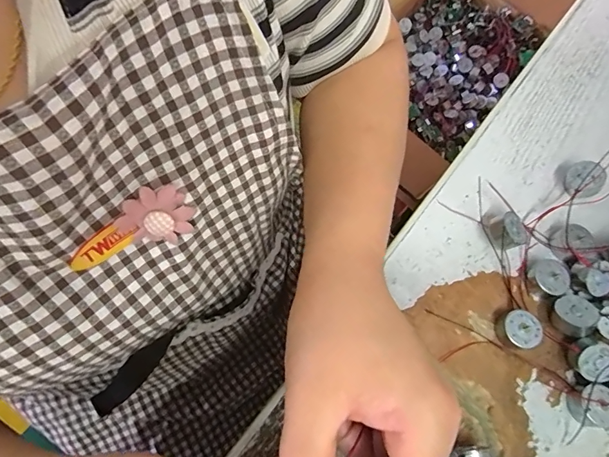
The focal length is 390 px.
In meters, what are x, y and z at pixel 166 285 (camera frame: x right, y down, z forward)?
(-0.080, 0.033, 0.226)

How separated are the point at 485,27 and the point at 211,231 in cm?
71.1

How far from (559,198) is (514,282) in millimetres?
82

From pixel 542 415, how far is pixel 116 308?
25.7 centimetres

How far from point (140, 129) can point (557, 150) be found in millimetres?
302

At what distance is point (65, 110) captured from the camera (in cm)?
14.2

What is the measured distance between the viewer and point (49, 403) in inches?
14.86

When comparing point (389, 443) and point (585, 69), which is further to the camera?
point (585, 69)

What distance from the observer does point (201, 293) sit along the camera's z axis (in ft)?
0.792

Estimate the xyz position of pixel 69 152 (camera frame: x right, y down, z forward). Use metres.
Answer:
(-0.091, -0.029, 0.151)

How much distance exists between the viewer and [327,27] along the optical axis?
0.234 m

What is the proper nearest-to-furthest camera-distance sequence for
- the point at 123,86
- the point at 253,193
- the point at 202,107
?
the point at 123,86, the point at 202,107, the point at 253,193

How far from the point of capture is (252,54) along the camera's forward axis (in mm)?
181

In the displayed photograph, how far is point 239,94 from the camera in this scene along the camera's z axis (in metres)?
0.193

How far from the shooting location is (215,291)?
0.833ft

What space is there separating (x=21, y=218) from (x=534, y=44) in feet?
2.610

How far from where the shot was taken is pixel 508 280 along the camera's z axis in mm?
265

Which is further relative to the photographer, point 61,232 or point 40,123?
point 61,232

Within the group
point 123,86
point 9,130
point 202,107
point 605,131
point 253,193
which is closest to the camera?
point 9,130

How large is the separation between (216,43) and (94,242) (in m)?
0.111

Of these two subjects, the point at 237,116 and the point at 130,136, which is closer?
the point at 130,136

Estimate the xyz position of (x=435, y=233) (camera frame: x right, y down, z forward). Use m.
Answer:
(0.093, 0.004, 0.276)

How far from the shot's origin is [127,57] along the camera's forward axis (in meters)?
0.158
